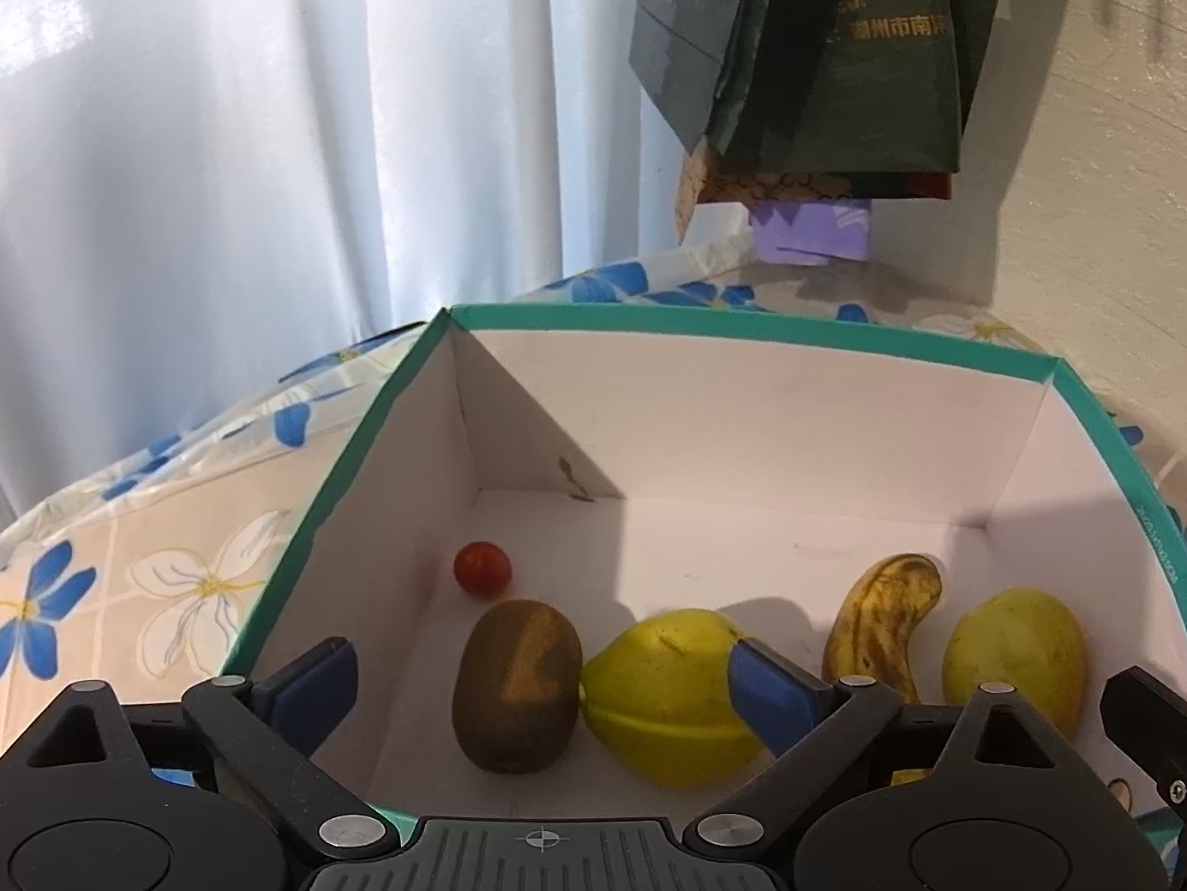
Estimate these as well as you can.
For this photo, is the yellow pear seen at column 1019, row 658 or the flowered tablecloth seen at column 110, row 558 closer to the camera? The yellow pear is closer to the camera.
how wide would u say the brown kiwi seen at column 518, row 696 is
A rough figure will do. 4 cm
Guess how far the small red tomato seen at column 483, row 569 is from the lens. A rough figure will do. I'd estimate 27 cm.
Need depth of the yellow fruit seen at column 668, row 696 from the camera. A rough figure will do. 19 cm from the camera.
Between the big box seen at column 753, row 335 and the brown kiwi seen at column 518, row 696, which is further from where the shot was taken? The more distant is the big box.
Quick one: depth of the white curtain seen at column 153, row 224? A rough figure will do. I'd say 35 cm.
